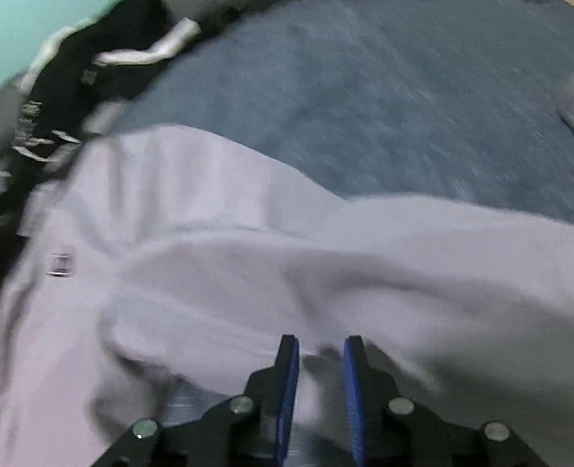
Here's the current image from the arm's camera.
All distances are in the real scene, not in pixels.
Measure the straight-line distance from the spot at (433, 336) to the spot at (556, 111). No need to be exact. about 0.23 m
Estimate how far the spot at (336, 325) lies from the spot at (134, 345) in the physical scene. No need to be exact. about 0.11 m
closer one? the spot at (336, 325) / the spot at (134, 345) the spot at (336, 325)
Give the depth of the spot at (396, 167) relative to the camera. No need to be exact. about 0.19 m
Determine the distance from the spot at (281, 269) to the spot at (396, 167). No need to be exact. about 0.11 m
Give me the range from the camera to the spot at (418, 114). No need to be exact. about 0.22 m
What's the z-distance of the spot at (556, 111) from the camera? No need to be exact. about 0.17 m
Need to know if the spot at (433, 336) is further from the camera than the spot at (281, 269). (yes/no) no
